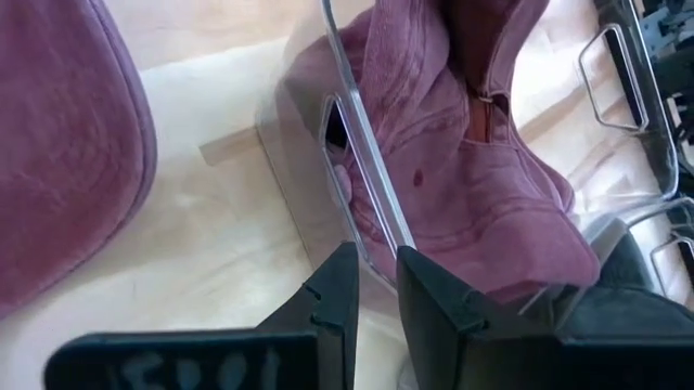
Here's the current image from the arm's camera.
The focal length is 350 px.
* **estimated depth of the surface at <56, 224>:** 140 millimetres
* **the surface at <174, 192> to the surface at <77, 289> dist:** 57 millimetres
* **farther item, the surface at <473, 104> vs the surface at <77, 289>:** the surface at <473, 104>
